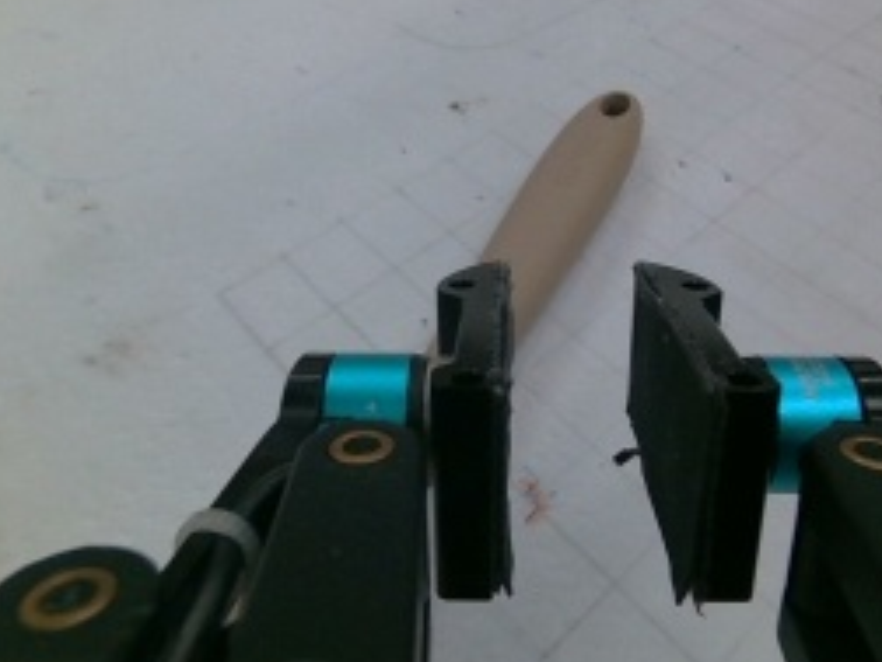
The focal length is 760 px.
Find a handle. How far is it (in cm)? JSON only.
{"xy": [561, 190], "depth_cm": 20.7}
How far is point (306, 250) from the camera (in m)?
0.21
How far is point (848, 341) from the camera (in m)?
0.19
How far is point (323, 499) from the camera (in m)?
0.06
